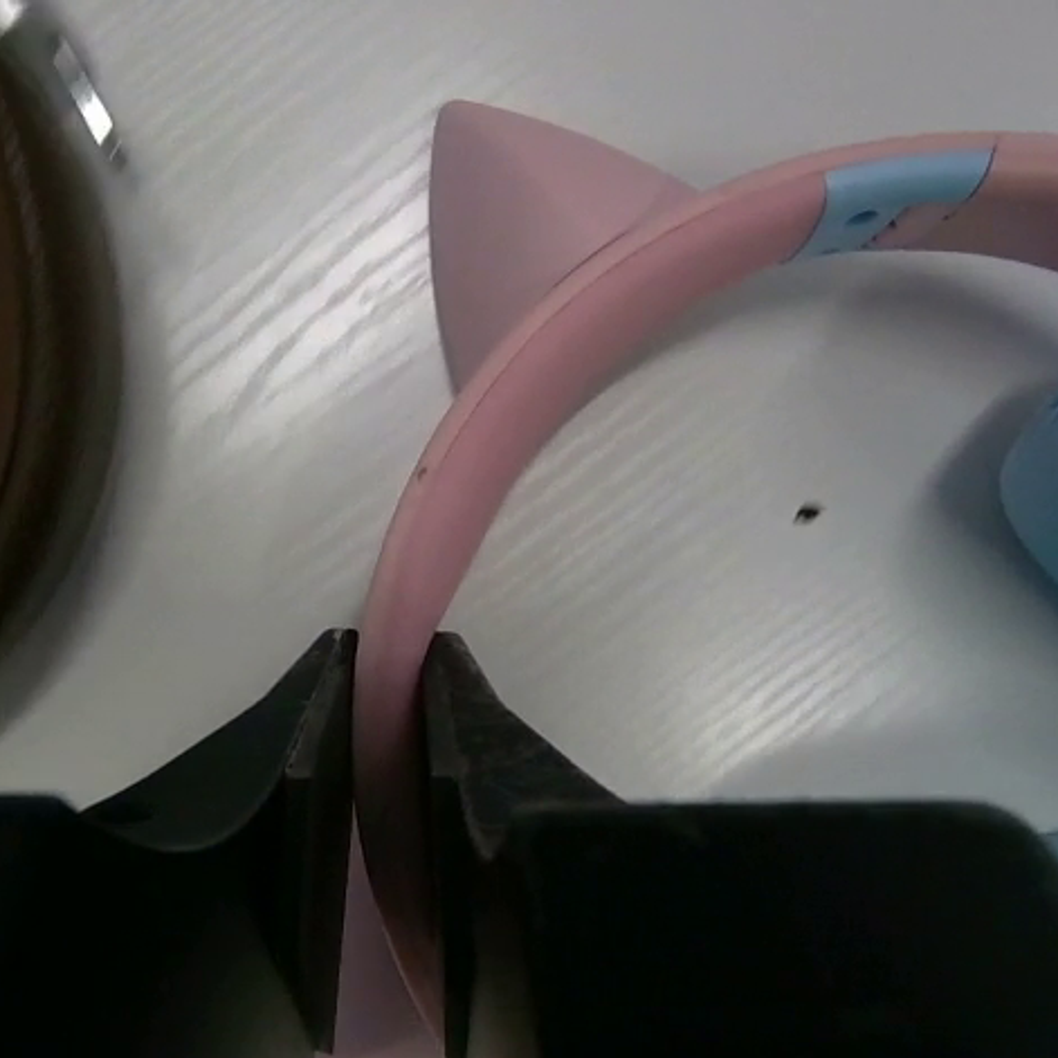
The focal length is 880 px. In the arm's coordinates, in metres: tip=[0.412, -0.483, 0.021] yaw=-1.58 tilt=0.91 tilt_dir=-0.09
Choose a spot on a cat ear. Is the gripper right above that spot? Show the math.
Cat ear: pixel (531, 196)
Where the gripper would land: (389, 647)
Gap right in the image ≈ 0.023 m
Gap up in the image ≈ 0.074 m
Image right, in the arm's axes = (cos(yaw), sin(yaw)) = (cos(-1.58), sin(-1.58)) = (-0.009, -1.000)
Image up, in the arm's axes = (-sin(yaw), cos(yaw)) = (1.000, -0.009)
Move = gap right · image right + gap up · image up = 0.023 · (-0.009, -1.000) + 0.074 · (1.000, -0.009) = (0.074, -0.024) m
Target = tip + move = (0.412, -0.483) + (0.074, -0.024) = (0.486, -0.507) m
Distance to move = √(0.074² + (-0.024)²) = 0.078 m
Lined up (within 0.02 m)? 0.078 ≥ 0.02, so no
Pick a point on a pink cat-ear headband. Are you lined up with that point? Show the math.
Pink cat-ear headband: pixel (576, 248)
Where the gripper would land: (389, 647)
Gap right in the image ≈ 0.029 m
Gap up in the image ≈ 0.064 m
Image right, in the arm's axes = (cos(yaw), sin(yaw)) = (cos(-1.58), sin(-1.58)) = (-0.009, -1.000)
Image up, in the arm's axes = (-sin(yaw), cos(yaw)) = (1.000, -0.009)
Move = gap right · image right + gap up · image up = 0.029 · (-0.009, -1.000) + 0.064 · (1.000, -0.009) = (0.064, -0.030) m
Target = tip + move = (0.412, -0.483) + (0.064, -0.030) = (0.476, -0.513) m
Distance to move = √(0.064² + (-0.030)²) = 0.071 m
Lined up (within 0.02 m)? 0.071 ≥ 0.02, so no
